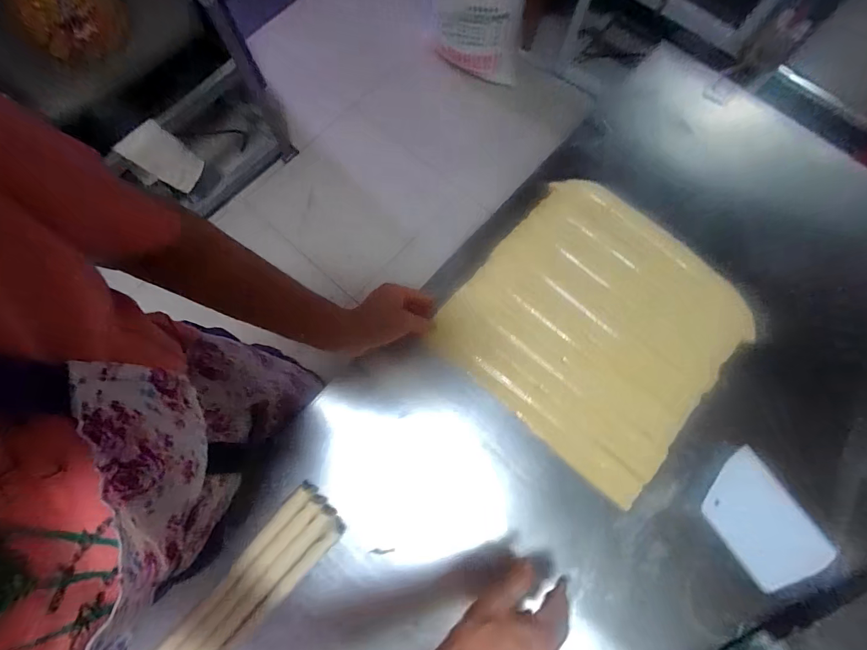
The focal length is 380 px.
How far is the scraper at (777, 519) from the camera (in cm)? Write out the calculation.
Opposite edges: (724, 462), (817, 574)
Real size ≈ 18.2 cm
Size in the image = √((817 − 724)² + (574 − 462)²) = 146 px
Distance from the camera = focal length × real size ÷ size in the image = 380 × 18.2 ÷ 146 = 47.4 cm
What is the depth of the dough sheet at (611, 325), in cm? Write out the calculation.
Opposite edges: (495, 247), (692, 412)
Real size ≈ 35.9 cm
Size in the image = √((692 − 495)² + (412 − 247)²) = 257 px
Distance from the camera = focal length × real size ÷ size in the image = 380 × 35.9 ÷ 257 = 53.1 cm
